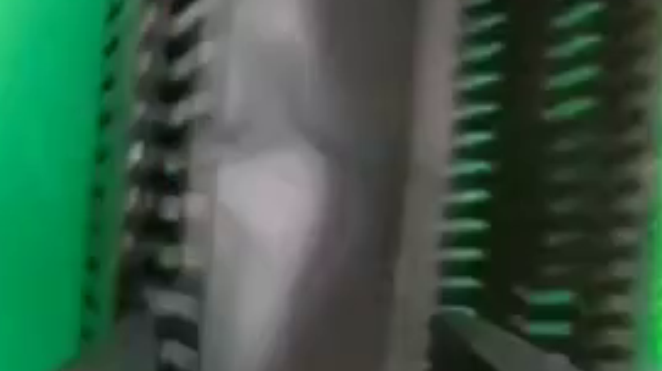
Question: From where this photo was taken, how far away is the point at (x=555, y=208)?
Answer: 0.190 m

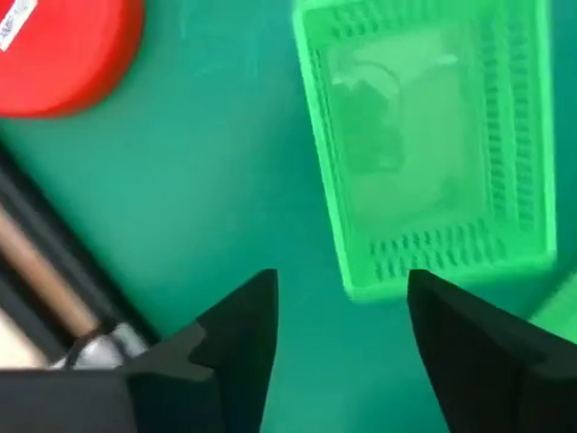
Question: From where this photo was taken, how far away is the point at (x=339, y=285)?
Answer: 0.271 m

